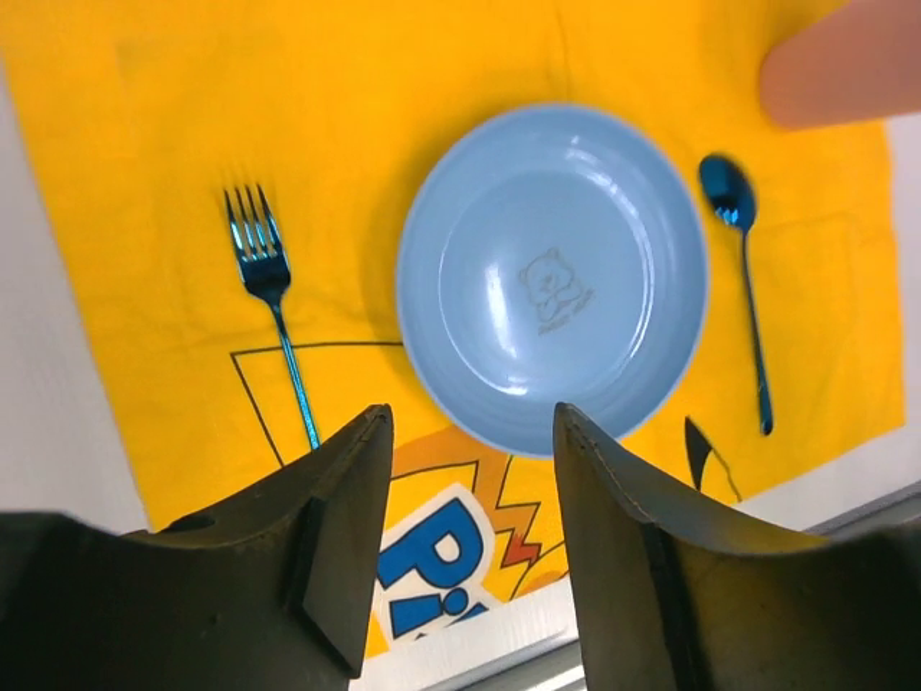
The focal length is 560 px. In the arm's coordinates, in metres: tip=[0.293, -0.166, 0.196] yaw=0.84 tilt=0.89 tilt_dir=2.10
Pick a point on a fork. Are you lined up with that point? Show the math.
Fork: at (261, 258)
Where the gripper would land if it went straight down: (365, 370)
Gap right in the picture ≈ -0.054 m
Gap up in the picture ≈ 0.059 m
Picture right, in the arm's axes = (cos(yaw), sin(yaw)) = (cos(0.84), sin(0.84)) = (0.667, 0.745)
Picture up, in the arm's axes = (-sin(yaw), cos(yaw)) = (-0.745, 0.667)
Move = gap right × picture right + gap up × picture up = -0.054 × (0.667, 0.745) + 0.059 × (-0.745, 0.667) = (-0.080, -0.001) m
New position = tip + move = (0.293, -0.166) + (-0.080, -0.001) = (0.213, -0.167) m
Length of the move = √((-0.080)² + (-0.001)²) = 0.080 m
Lined up (within 0.02 m)? 0.080 ≥ 0.02, so no
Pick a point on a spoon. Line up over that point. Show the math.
Spoon: at (727, 190)
Where the gripper would land if it went straight down: (365, 370)
Gap right in the picture ≈ 0.244 m
Gap up in the picture ≈ 0.116 m
Picture right, in the arm's axes = (cos(yaw), sin(yaw)) = (cos(0.84), sin(0.84)) = (0.667, 0.745)
Picture up, in the arm's axes = (-sin(yaw), cos(yaw)) = (-0.745, 0.667)
Move = gap right × picture right + gap up × picture up = 0.244 × (0.667, 0.745) + 0.116 × (-0.745, 0.667) = (0.076, 0.259) m
New position = tip + move = (0.293, -0.166) + (0.076, 0.259) = (0.369, 0.093) m
Length of the move = √(0.076² + 0.259²) = 0.270 m
Lined up before the move (within 0.02 m)? 0.270 ≥ 0.02, so no
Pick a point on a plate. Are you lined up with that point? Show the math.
Plate: at (551, 265)
Where the gripper would land if it went straight down: (365, 370)
Gap right in the picture ≈ 0.112 m
Gap up in the picture ≈ 0.060 m
Picture right, in the arm's axes = (cos(yaw), sin(yaw)) = (cos(0.84), sin(0.84)) = (0.667, 0.745)
Picture up, in the arm's axes = (-sin(yaw), cos(yaw)) = (-0.745, 0.667)
Move = gap right × picture right + gap up × picture up = 0.112 × (0.667, 0.745) + 0.060 × (-0.745, 0.667) = (0.030, 0.123) m
New position = tip + move = (0.293, -0.166) + (0.030, 0.123) = (0.323, -0.043) m
Length of the move = √(0.030² + 0.123²) = 0.127 m
Lined up (within 0.02 m)? 0.127 ≥ 0.02, so no
